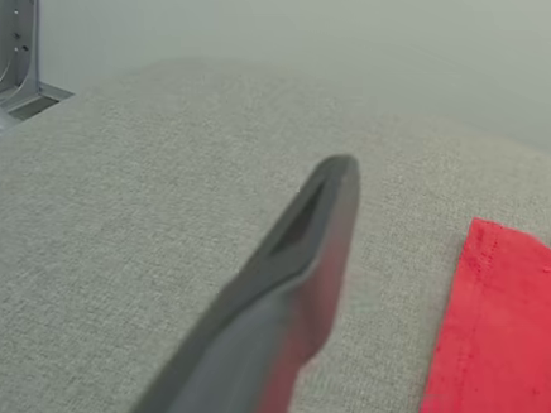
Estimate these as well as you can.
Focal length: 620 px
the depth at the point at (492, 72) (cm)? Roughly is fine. Around 75cm
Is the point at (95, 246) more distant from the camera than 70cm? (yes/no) No
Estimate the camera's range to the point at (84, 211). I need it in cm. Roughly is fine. Around 35cm
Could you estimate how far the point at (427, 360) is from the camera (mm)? Around 287mm
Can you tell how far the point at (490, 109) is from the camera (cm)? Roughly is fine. Around 77cm
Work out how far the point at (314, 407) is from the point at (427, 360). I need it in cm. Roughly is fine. Around 6cm
